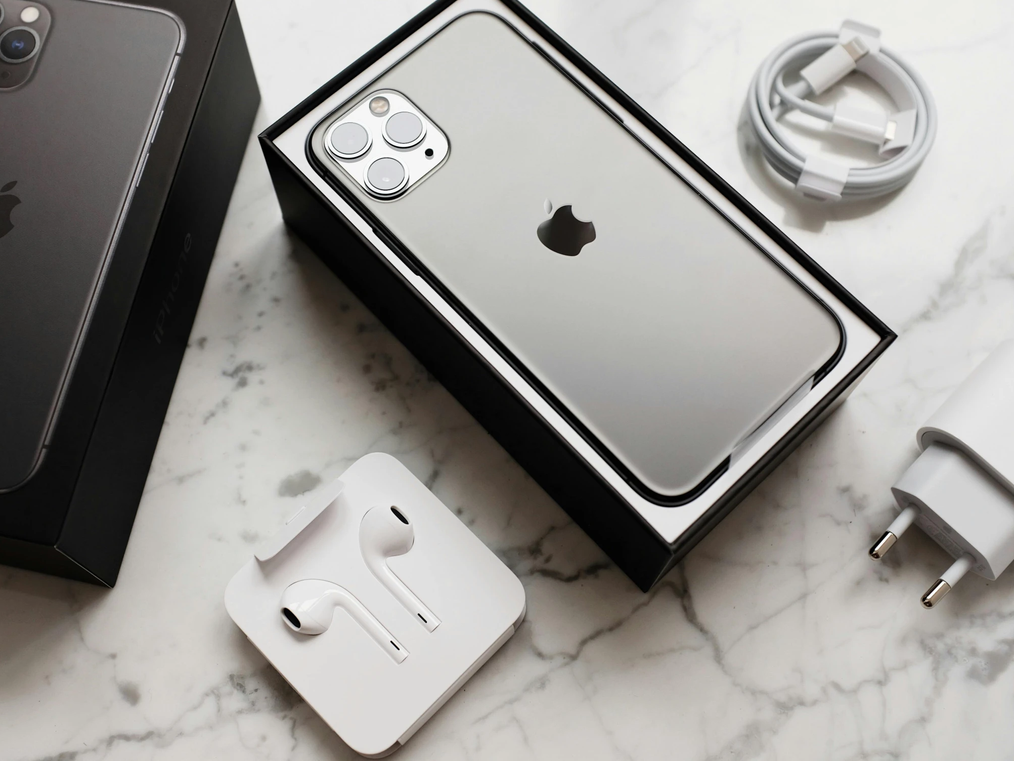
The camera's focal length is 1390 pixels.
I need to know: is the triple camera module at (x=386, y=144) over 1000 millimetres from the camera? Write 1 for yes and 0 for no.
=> 0
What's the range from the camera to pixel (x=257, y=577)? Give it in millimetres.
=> 410 millimetres.
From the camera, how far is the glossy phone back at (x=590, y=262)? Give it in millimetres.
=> 402 millimetres.
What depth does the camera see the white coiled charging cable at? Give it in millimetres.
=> 452 millimetres.
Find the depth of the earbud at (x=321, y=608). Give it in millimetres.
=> 403 millimetres.
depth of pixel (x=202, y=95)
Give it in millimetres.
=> 416 millimetres.
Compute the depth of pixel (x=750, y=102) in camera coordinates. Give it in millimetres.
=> 454 millimetres.
